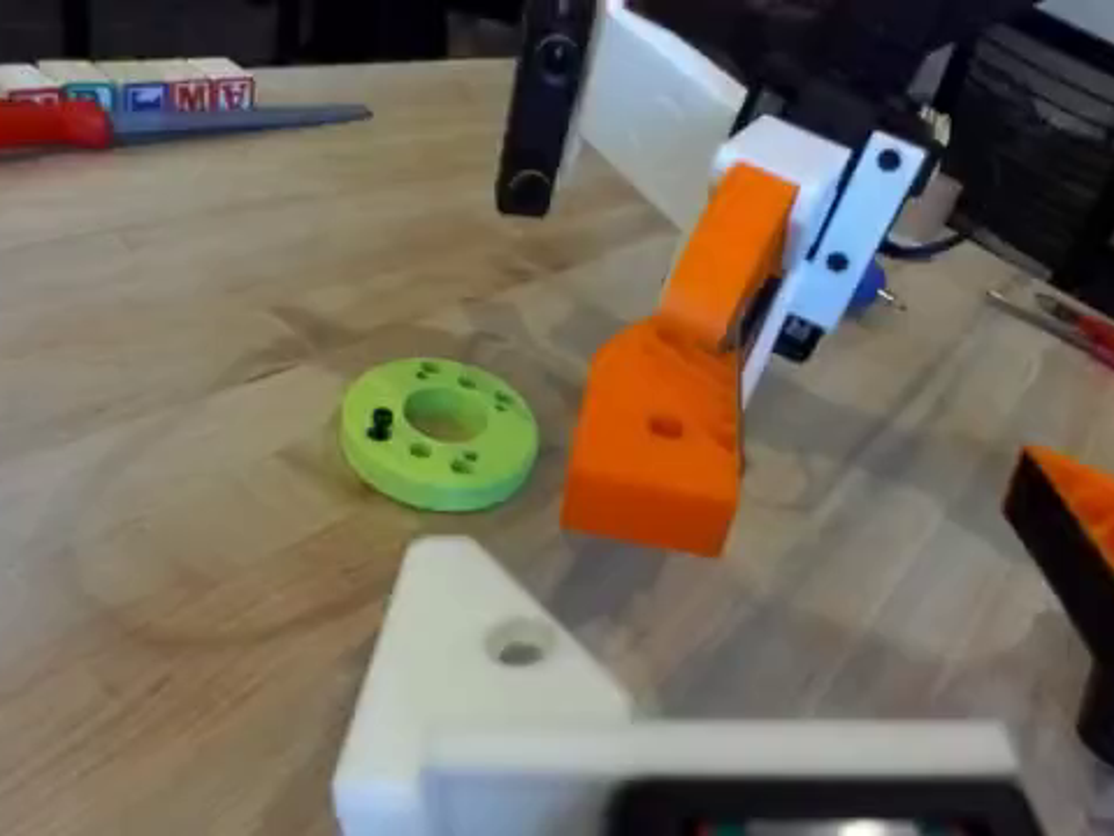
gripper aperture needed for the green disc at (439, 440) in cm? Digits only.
8.6

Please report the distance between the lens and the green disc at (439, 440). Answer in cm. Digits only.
39.4

